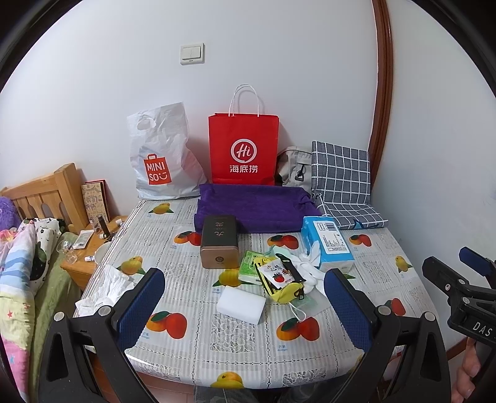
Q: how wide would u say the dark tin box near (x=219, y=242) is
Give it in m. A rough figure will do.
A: 0.08m.
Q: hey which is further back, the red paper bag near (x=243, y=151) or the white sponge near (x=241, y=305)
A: The red paper bag.
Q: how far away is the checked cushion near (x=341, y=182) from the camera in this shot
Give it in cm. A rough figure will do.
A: 61cm.
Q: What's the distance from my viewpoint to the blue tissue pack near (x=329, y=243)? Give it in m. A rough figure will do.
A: 0.40m.
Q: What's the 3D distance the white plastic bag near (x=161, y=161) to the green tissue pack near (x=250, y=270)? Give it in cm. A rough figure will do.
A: 40cm.
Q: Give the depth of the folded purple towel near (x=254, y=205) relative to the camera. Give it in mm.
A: 609mm.
